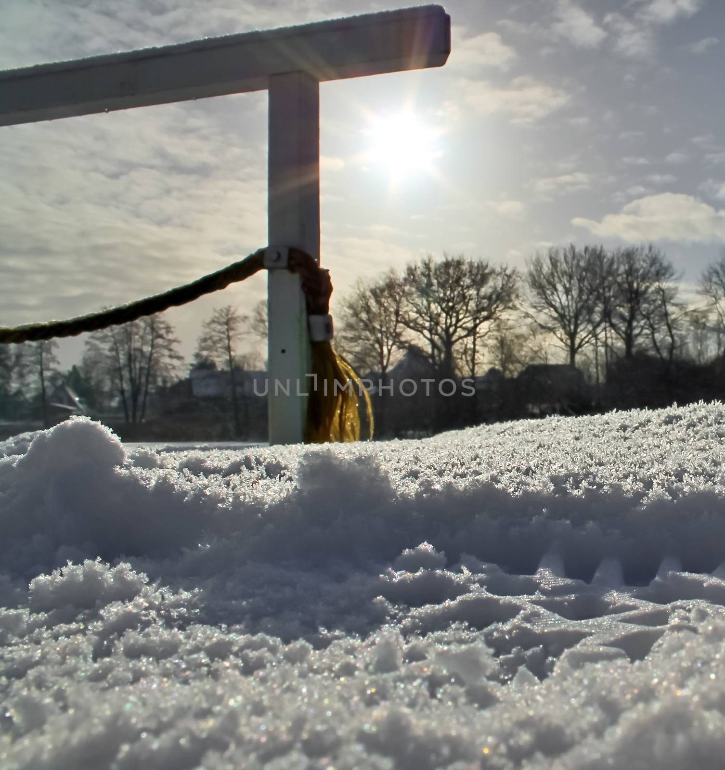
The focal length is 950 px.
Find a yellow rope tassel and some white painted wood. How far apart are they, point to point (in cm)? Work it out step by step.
Yellow rope tassel: pixel (334, 399), depth ≈ 176.8 cm
White painted wood: pixel (292, 233), depth ≈ 176.3 cm
Difference in the image plane ≈ 31.9 cm
Depth difference = 176.8 - 176.3 = 0.5 cm
Total distance = √(difference in the image plane² + depth difference²) = √(31.9² + 0.5²) = 31.9 cm
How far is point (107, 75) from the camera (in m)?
1.850
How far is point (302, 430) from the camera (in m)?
1.745
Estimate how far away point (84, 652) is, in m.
0.890
